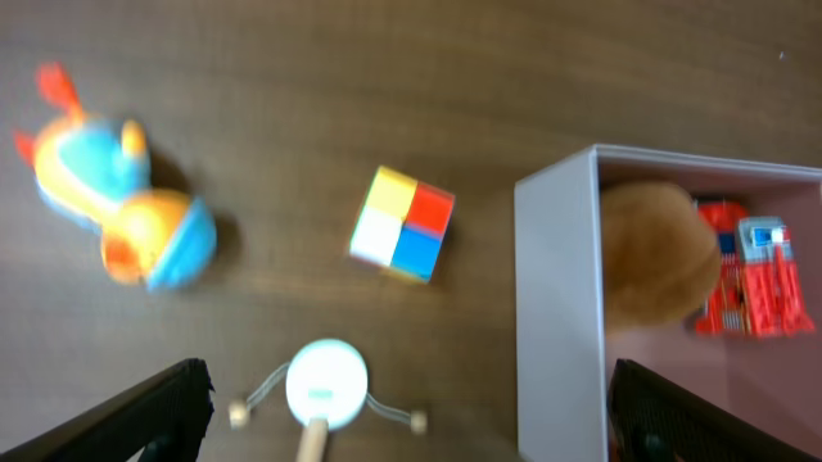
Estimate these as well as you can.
(1) In normalised coordinates running from -1 at the left edge to +1 at the right edge, is the brown plush toy at (660, 249)'s horizontal coordinate positive or negative?
(1) negative (2) positive
Solution: (2) positive
(2) After mirroring the image top-to-bottom, is the brown plush toy at (660, 249) on the left or right side?
(1) left (2) right
Solution: (2) right
(3) After applying np.flipud to the image, which would appear lower, the brown plush toy at (660, 249) or the yellow-and-blue duck toy at (86, 158)?
(1) the brown plush toy (2) the yellow-and-blue duck toy
Solution: (2) the yellow-and-blue duck toy
(4) If this photo were flipped vertically, which side of the yellow-and-blue duck toy at (86, 158) would the cube at (403, 220) appear on, right or left?
(1) left (2) right
Solution: (2) right
